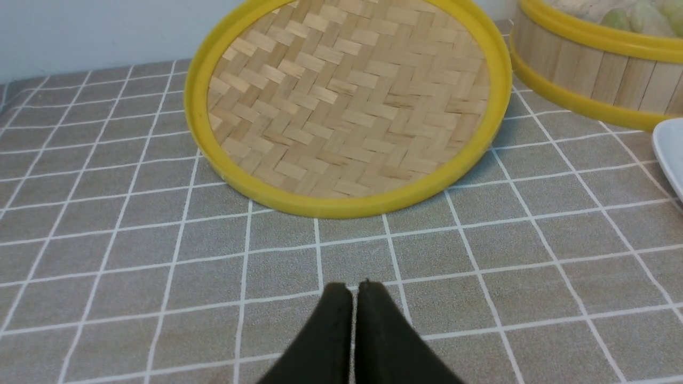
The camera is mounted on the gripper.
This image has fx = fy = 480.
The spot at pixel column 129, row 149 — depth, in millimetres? Approx. 412 mm.
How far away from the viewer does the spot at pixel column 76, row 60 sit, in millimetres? Approx. 541 mm.
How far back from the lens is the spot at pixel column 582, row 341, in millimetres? Approx. 252 mm.
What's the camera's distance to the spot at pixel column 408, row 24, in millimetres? Approx. 435 mm.
